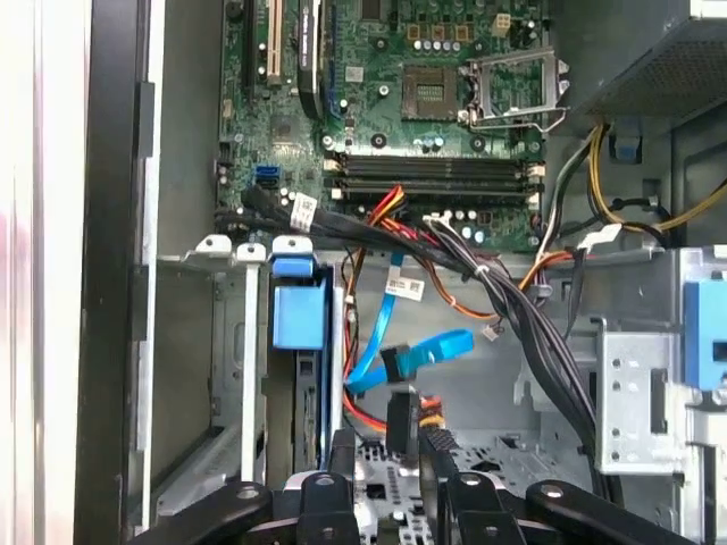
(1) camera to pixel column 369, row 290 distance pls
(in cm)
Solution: 35.0 centimetres.
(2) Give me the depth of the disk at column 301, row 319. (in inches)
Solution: 7.7 inches.
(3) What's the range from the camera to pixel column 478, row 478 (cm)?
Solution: 11.4 centimetres.
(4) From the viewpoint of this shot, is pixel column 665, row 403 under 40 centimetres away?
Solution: Yep.
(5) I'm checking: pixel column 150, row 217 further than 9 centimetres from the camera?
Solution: Yep.
